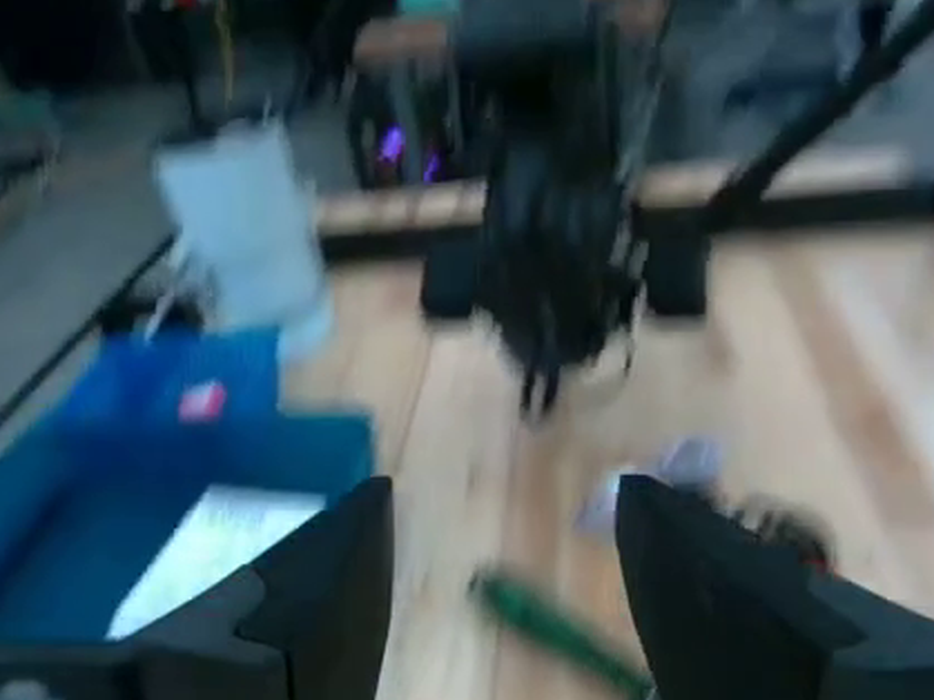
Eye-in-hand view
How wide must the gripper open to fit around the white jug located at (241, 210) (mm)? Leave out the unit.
108

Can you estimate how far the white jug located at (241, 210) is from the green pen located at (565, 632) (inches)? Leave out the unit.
15.6

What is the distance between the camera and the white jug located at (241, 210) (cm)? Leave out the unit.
56.5

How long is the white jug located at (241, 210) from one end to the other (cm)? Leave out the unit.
19.9

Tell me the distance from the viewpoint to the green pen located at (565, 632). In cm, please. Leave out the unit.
36.7

